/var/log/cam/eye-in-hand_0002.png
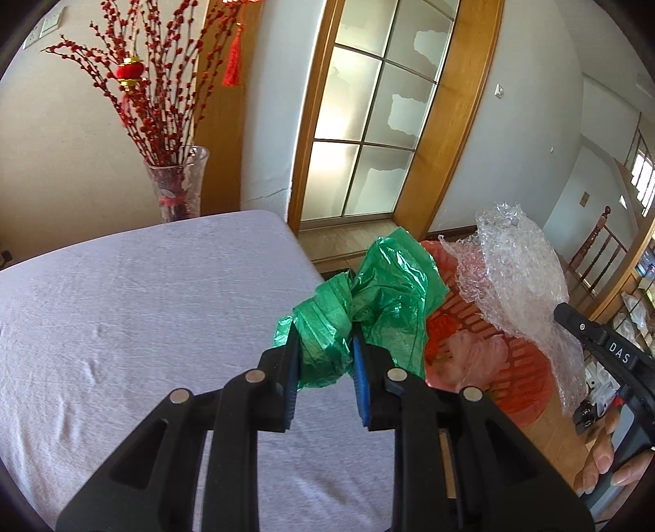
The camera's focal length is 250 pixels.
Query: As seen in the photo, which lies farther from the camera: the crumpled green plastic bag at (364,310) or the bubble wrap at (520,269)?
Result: the bubble wrap
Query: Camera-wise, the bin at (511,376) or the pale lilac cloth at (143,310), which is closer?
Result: the pale lilac cloth
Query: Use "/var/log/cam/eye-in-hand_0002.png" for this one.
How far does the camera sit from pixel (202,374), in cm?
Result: around 16.8 centimetres
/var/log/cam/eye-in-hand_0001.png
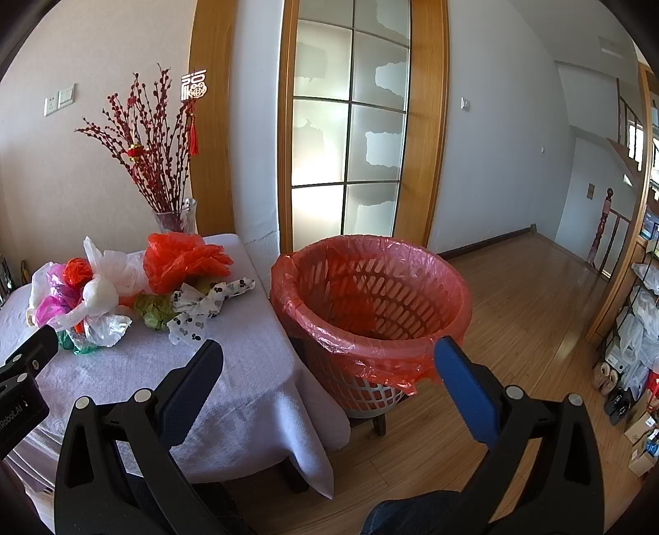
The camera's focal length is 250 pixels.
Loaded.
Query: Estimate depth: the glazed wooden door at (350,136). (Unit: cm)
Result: around 137.7 centimetres
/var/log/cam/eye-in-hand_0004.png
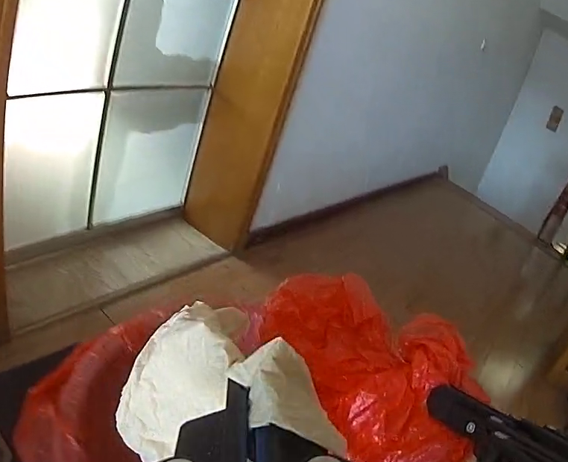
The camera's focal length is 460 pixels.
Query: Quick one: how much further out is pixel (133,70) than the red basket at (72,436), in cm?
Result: around 108.9 centimetres
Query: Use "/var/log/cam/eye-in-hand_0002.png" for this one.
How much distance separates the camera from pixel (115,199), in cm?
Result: around 60.0 centimetres
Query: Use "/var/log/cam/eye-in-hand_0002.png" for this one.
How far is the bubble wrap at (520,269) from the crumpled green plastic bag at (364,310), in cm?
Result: around 15.9 centimetres
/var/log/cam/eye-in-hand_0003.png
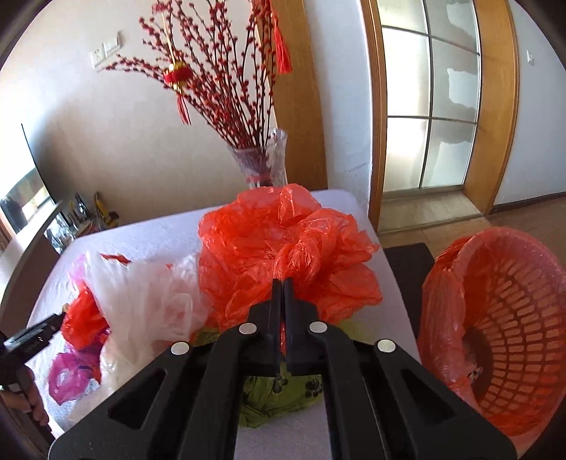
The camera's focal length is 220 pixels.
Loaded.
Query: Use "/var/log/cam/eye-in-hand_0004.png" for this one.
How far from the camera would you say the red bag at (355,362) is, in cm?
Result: around 26.4 centimetres
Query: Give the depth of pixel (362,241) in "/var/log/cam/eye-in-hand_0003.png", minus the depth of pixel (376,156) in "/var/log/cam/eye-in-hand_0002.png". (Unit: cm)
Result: -124.7 centimetres
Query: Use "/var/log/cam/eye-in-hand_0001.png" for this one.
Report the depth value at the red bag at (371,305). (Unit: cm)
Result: around 53.3 centimetres
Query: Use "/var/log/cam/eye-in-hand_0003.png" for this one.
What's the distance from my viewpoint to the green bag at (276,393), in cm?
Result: around 12.3 centimetres
